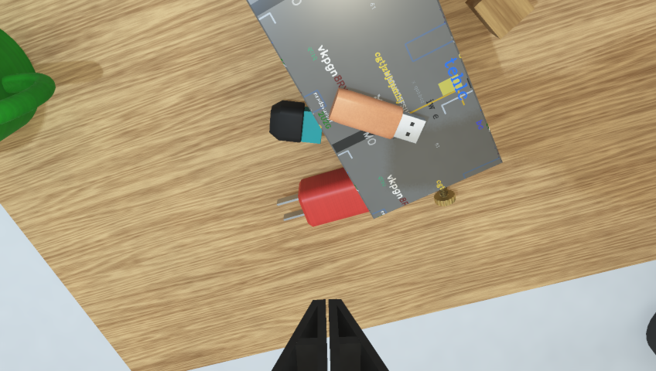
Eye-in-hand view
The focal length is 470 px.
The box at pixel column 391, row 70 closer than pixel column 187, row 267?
yes
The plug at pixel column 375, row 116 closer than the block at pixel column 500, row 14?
yes
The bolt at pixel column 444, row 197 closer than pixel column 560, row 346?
yes
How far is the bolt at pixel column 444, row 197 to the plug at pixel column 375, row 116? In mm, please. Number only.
128
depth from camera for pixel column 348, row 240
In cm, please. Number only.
35.0
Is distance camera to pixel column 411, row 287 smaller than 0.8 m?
yes
